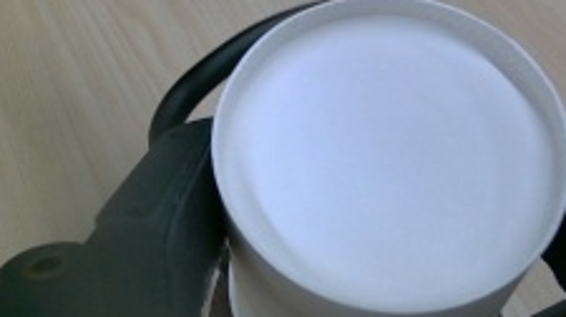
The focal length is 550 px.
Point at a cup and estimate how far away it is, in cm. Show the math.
Location: (393, 149)
Opposite edges: (219, 104), (512, 290)
Size in the image = √((512 − 219)² + (290 − 104)²) = 347 px
Real size ≈ 4.8 cm
Depth = focal length × real size ÷ size in the image = 550 × 4.8 ÷ 347 = 7.6 cm
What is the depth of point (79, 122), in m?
0.250
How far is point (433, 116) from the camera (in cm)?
8.3
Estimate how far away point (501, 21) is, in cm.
28.0
